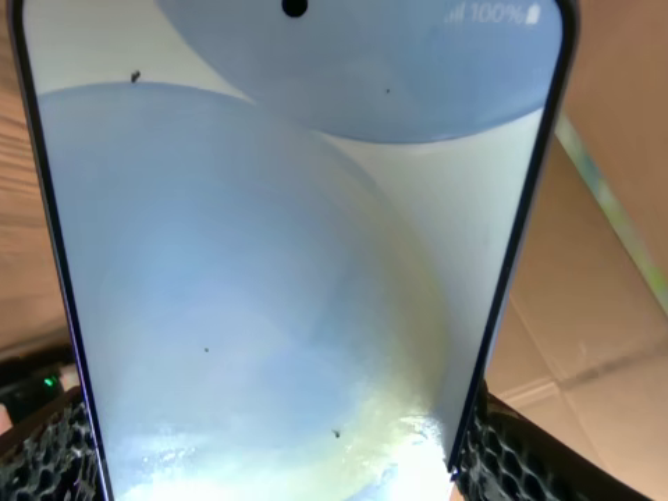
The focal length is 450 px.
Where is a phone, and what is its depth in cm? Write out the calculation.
Position in the image: (291, 144)
Edge pixels: (54, 249), (517, 249)
Size in the image = 517 − 54 = 463 px
Actual size ≈ 7.4 cm
Distance from the camera = focal length × actual size ÷ size in the image = 450 × 7.4 ÷ 463 = 7.2 cm
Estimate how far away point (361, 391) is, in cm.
8.5
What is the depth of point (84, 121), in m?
0.065
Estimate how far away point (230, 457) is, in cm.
9.1
